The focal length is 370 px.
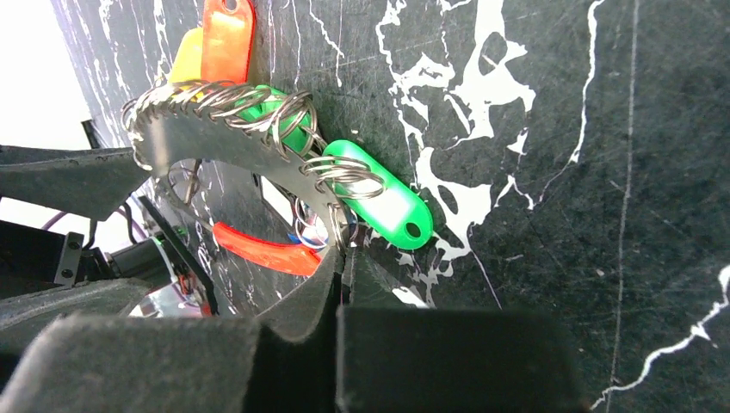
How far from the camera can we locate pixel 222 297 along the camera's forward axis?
1.247ft

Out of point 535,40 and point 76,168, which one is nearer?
point 535,40

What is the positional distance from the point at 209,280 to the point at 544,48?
404mm

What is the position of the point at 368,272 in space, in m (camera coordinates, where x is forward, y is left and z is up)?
(0.111, -0.001, -0.018)

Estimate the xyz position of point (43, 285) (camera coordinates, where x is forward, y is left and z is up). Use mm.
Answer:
(221, 193, -45)

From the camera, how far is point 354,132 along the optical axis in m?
0.134

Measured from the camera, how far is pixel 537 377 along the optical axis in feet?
0.099

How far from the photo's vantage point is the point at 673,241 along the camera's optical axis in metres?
0.075

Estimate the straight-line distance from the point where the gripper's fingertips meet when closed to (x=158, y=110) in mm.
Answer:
97

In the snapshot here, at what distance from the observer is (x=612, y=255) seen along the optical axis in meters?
0.085

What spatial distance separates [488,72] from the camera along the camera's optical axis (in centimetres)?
9.1

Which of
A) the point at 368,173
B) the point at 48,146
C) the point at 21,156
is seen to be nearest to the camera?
the point at 368,173

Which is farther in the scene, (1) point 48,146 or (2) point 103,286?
(1) point 48,146

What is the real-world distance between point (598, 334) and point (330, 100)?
0.364ft

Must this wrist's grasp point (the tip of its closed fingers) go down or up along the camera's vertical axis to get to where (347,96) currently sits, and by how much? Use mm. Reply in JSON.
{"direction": "up", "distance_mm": 57}

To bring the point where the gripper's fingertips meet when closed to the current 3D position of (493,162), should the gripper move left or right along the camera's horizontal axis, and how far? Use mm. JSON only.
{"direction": "right", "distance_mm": 42}

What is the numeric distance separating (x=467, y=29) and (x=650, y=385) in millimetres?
97

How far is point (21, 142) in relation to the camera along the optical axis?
21.35 inches

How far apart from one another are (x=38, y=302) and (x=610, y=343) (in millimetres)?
209

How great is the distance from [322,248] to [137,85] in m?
0.262

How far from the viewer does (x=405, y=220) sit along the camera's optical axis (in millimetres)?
123

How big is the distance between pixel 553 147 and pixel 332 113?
0.080m

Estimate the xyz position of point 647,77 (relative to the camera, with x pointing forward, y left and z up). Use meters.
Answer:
(0.069, -0.053, 0.025)

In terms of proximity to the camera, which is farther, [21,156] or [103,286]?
[21,156]

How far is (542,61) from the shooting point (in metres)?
0.081

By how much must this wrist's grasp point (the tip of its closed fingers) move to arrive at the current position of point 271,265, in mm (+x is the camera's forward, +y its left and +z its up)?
(43, 41, -11)

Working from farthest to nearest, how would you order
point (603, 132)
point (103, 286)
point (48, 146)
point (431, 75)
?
point (48, 146)
point (103, 286)
point (431, 75)
point (603, 132)
